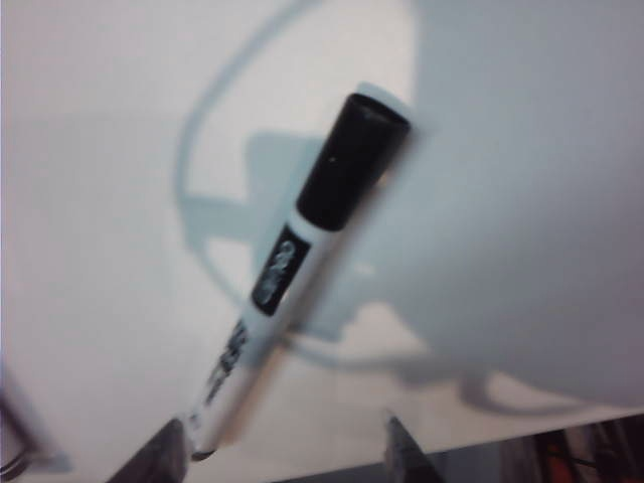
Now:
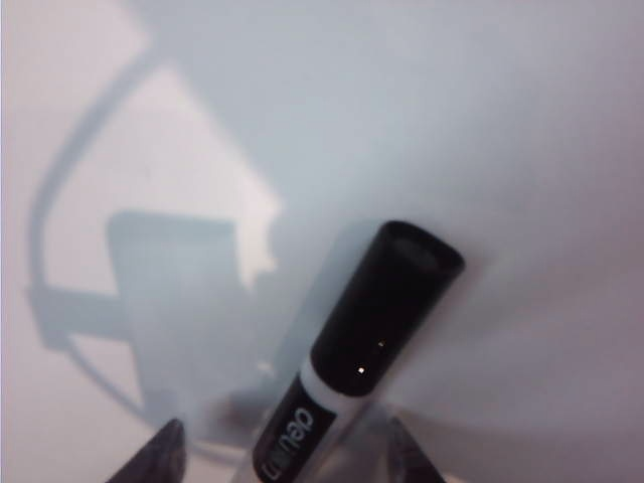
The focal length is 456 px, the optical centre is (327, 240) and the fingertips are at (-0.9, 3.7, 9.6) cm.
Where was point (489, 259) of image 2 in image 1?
[431, 130]
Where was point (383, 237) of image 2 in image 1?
[350, 102]
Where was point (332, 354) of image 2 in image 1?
[310, 196]
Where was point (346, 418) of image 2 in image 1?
[320, 248]
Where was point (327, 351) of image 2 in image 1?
[307, 195]
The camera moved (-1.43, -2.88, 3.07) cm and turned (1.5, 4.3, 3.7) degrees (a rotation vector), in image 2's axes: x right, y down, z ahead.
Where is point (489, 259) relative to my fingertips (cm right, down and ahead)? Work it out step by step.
In image 1: (431, 130)
Lens distortion: small
Corrected for the turn = (431, 130) rotated by (-1.5, -4.3, -3.7) degrees = (388, 139)
Parallax in y = 139 − 259 = -120 px
Pixels from centre = 139 − 240 = -101 px
Depth = (focal length × move down − pixels from centre × move ahead) / parallax = (456 × (-2.88) − (-101) × 3.07) / (-120) = (-1313.28 − (-310.07)) / (-120) = -1003.21 / (-120) = 8.4 cm
Right of the camera = (x − centre x) × depth / focal length = (489 − 327) × 8.4 / 456 = 3.0 cm
Down from the camera = (y − centre y) × depth / focal length = (259 − 240) × 8.4 / 456 = 0.3 cm
Offset = (right, down, depth) − fingertips = (3.0, 0.3, 8.4) − (-0.9, 3.7, 9.6) = (3.9, -3.4, -1.2) cm
Between the fingers? no
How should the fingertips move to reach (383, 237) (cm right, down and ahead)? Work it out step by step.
In image 1: (350, 102)
Lens distortion: small
Corrected for the turn = (350, 102) rotated by (-1.5, -4.3, -3.7) degrees = (307, 115)
Parallax in y = 115 − 237 = -122 px
Pixels from centre = 115 − 240 = -125 px
Depth = (focal length × move down − pixels from centre × move ahead) / parallax = (456 × (-2.88) − (-125) × 3.07) / (-122) = (-1313.28 − (-383.75)) / (-122) = -929.53 / (-122) = 7.6 cm
Right of the camera = (x − centre x) × depth / focal length = (383 − 327) × 7.6 / 456 = 0.9 cm
Down from the camera = (y − centre y) × depth / focal length = (237 − 240) × 7.6 / 456 = 0.0 cm
Offset = (right, down, depth) − fingertips = (0.9, 0.0, 7.6) − (-0.9, 3.7, 9.6) = (1.8, -3.7, -2.0) cm
Between the fingers? no
